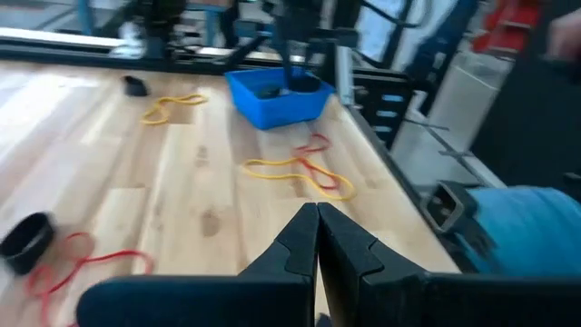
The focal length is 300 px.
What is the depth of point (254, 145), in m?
0.43
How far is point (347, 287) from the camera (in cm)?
6.8
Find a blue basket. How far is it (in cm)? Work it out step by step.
Pixel: (295, 107)
Opposite edges: (233, 101), (328, 94)
Apparent span = sqrt((328 - 233)^2 + (101 - 94)^2) = 95 px
Physical span ≈ 15.9 cm
Depth = focal length * physical span / apparent span = 300 * 15.9 / 95 = 50.2 cm
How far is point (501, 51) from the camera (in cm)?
290.6
